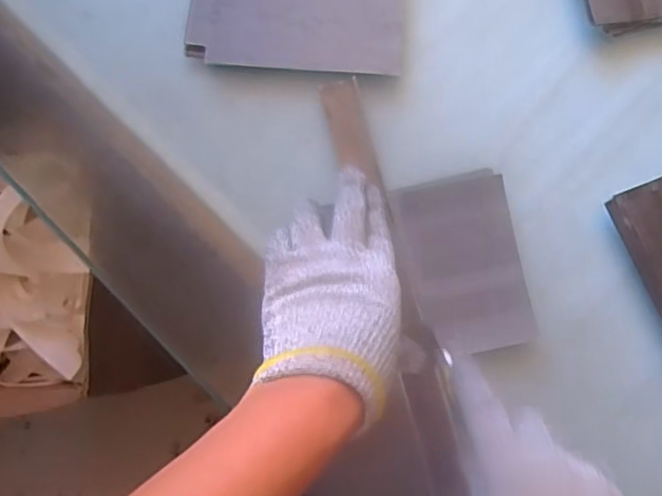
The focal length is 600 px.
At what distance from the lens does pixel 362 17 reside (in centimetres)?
45.2

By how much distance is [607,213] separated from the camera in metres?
0.42

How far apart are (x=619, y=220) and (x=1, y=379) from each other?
0.90 m

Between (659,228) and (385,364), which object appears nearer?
(385,364)

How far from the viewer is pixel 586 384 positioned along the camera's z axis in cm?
40.7

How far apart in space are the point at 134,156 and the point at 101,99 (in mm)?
55

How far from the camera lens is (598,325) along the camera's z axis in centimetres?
41.4

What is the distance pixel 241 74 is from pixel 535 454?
33.1cm

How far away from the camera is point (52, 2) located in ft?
1.59

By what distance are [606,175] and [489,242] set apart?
104 millimetres

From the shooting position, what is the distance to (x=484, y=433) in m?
0.33

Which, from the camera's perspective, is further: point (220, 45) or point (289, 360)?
point (220, 45)

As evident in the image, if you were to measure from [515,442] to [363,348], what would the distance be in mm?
96

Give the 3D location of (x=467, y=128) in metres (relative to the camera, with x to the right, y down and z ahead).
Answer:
(0.103, -0.090, 0.441)

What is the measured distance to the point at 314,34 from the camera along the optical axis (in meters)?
0.45

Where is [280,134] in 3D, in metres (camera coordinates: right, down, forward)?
(-0.037, -0.085, 0.448)

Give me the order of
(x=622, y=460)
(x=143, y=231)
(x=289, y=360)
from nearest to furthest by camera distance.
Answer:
1. (x=289, y=360)
2. (x=622, y=460)
3. (x=143, y=231)

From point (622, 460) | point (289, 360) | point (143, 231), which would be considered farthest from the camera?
point (143, 231)

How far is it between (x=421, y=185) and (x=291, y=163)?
0.10 metres

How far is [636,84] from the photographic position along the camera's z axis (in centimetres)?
43.5

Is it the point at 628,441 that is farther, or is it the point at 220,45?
the point at 220,45

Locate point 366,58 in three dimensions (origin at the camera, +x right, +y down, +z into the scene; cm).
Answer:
(2.8, -14.4, 44.8)

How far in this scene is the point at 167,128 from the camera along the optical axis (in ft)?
1.51
